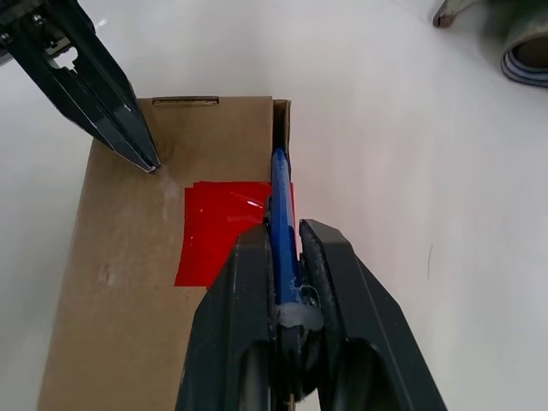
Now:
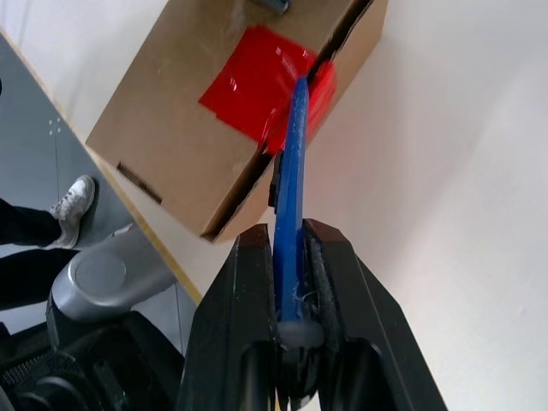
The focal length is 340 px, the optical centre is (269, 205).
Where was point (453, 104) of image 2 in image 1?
hidden
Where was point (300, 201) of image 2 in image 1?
moved
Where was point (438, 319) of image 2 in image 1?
out of view
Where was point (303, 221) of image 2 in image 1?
on the gripper
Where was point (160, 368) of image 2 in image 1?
out of view
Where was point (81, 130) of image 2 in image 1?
out of view
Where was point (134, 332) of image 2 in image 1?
out of view
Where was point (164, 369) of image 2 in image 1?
out of view
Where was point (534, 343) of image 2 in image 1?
out of view
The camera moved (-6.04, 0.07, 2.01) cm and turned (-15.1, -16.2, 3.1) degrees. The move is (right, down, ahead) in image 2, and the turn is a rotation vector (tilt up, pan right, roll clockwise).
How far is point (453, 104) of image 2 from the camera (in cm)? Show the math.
Same point in image 1: hidden, so can't triangulate
Depth ≈ 17.6 cm
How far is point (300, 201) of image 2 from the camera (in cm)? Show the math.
Same point in image 1: it moved, so can't triangulate
Depth ≈ 8.9 cm
